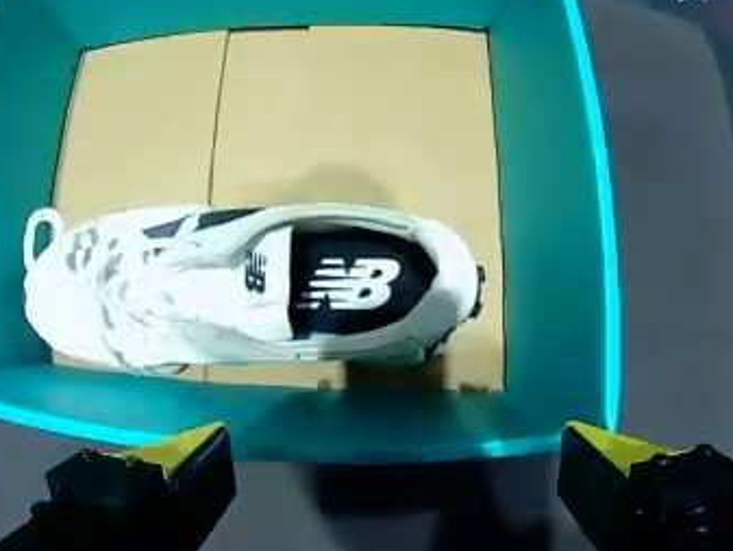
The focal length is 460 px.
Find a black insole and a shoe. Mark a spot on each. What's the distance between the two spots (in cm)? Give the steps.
Black insole: pixel (355, 277), depth ≈ 26.1 cm
Shoe: pixel (148, 288), depth ≈ 20.8 cm
Gap across the image ≈ 10.1 cm
Depth gap = 26.1 − 20.8 = 5.3 cm
Total distance = √(gap across the image² + depth gap²) = √(10.1² + 5.3²) = 11.4 cm
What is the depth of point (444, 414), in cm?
23.6
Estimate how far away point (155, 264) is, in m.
0.214
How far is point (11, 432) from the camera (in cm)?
27.5
